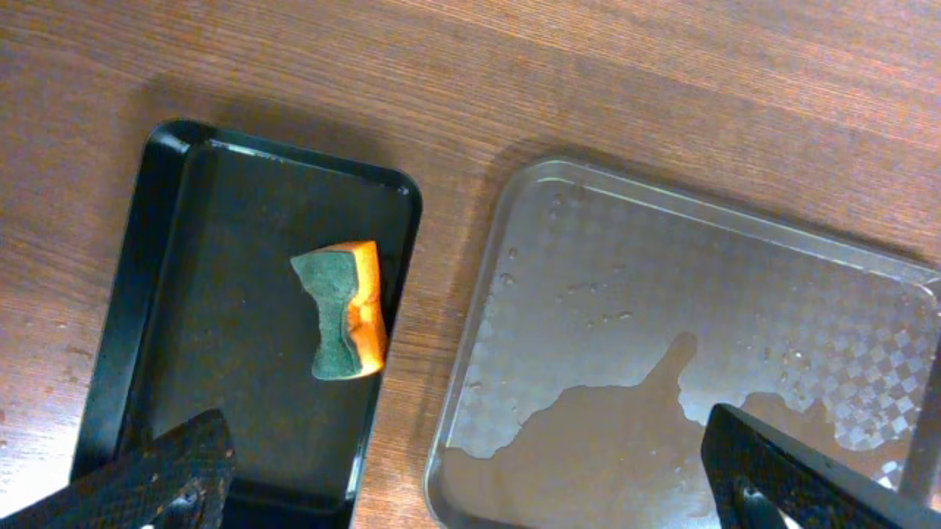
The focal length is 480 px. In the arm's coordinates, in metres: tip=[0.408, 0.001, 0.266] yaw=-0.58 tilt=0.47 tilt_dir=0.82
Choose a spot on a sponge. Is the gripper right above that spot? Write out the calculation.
Sponge: at (338, 271)
Where the gripper would land: (440, 310)
Offset right in the picture ~ -0.070 m
Offset up in the picture ~ 0.031 m
Picture right, in the arm's axes = (cos(yaw), sin(yaw)) = (cos(-0.58), sin(-0.58)) = (0.836, -0.548)
Picture up, in the arm's axes = (-sin(yaw), cos(yaw)) = (0.548, 0.836)
Move = offset right * picture right + offset up * picture up = -0.070 * (0.836, -0.548) + 0.031 * (0.548, 0.836) = (-0.042, 0.064) m
New position = tip + move = (0.408, 0.001) + (-0.042, 0.064) = (0.366, 0.065) m
Distance to move = sqrt((-0.042)**2 + 0.064**2) = 0.077 m
Lined up (within 0.02 m)? 0.077 >= 0.02, so no
